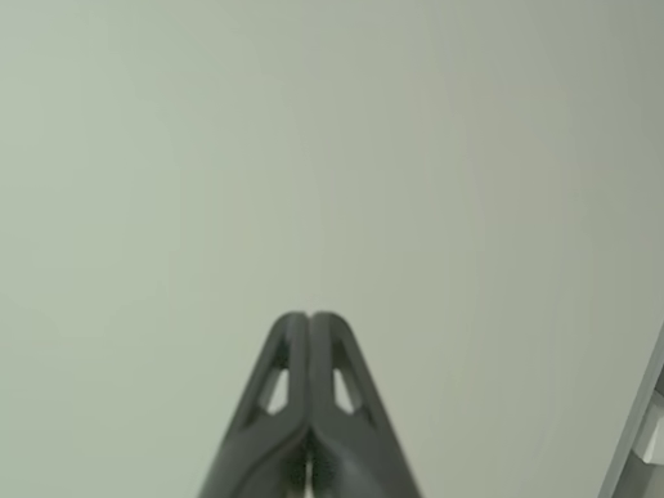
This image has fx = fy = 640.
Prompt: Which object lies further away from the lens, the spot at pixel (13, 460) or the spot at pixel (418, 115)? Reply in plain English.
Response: The spot at pixel (13, 460), it's more distant.

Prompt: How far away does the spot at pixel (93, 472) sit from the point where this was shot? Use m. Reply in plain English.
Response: 0.949 m, roughly.

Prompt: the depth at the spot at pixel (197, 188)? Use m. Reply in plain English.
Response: Roughly 0.745 m from the viewpoint.

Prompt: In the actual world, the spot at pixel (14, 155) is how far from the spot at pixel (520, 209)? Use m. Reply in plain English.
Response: Close to 0.594 m.

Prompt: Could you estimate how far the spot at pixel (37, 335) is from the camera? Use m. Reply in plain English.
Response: 0.834 m, roughly.

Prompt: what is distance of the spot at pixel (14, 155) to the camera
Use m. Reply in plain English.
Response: I'd estimate 0.725 m.

